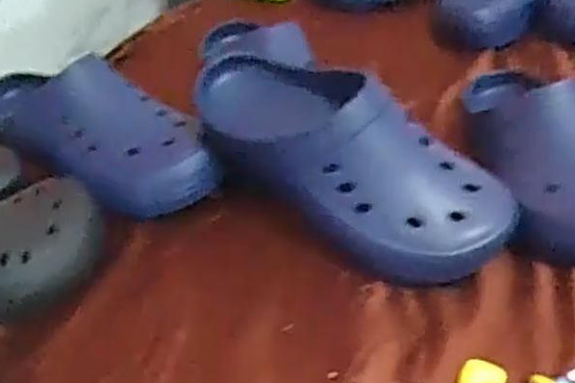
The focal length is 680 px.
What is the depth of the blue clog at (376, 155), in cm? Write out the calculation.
Edge pixels: (220, 58), (490, 259)
Real span ~ 28.1 cm
Apparent span = sqrt((490 - 220)**2 + (259 - 58)**2) = 337 px
Distance = focal length * real span / apparent span = 680 * 28.1 / 337 = 56.7 cm
